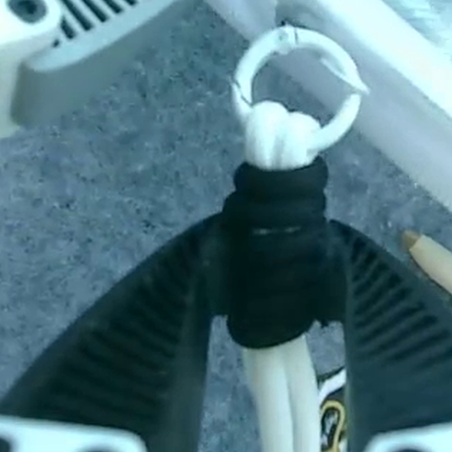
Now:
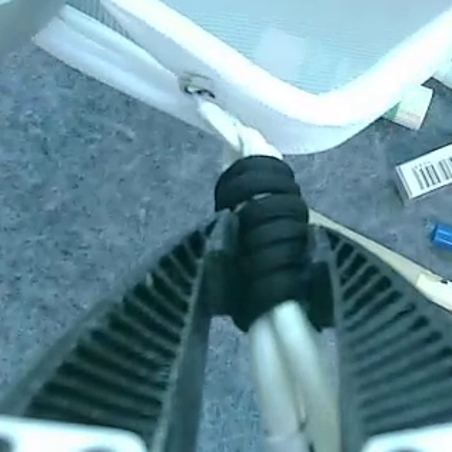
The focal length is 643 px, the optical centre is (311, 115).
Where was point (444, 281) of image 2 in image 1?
out of view
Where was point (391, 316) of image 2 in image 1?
on the gripper
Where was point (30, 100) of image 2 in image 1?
hidden
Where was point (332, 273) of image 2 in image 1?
on the gripper
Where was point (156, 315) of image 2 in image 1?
on the gripper
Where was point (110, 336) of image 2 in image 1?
on the gripper
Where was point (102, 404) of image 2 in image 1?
on the gripper
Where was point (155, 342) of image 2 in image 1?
on the gripper
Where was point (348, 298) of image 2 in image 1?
on the gripper
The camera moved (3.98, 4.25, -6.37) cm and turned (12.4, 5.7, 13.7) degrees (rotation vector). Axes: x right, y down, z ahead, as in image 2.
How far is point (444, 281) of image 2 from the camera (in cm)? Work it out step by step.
Same point in image 1: out of view, so can't triangulate
Estimated depth: about 26.6 cm
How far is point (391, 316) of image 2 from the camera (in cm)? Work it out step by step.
Same point in image 1: it moves with the camera, so can't triangulate
Estimated depth: about 9.9 cm
